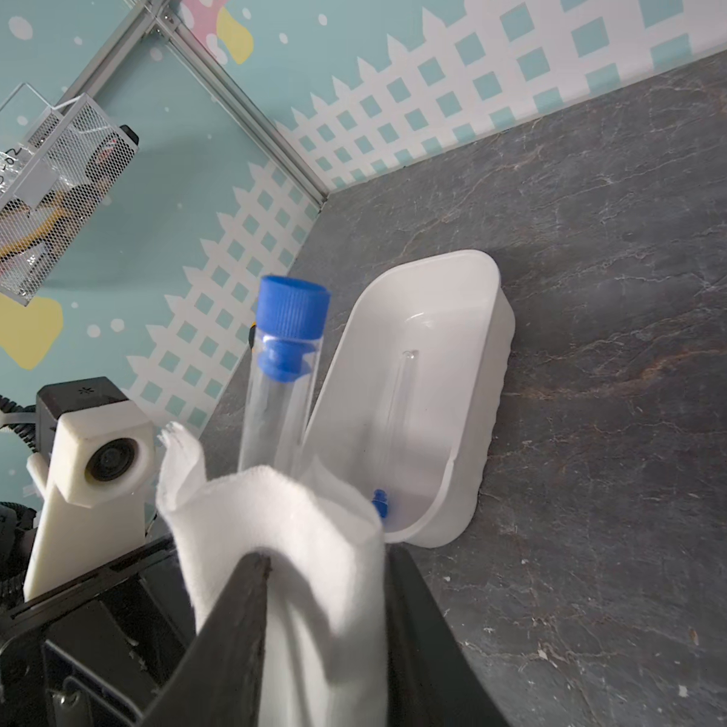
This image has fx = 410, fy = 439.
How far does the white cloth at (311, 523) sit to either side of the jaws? Just about 0.2 cm to the left.
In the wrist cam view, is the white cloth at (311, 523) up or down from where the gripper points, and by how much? Jog 2.4 cm up.
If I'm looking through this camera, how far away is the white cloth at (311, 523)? 8.0 cm or so.
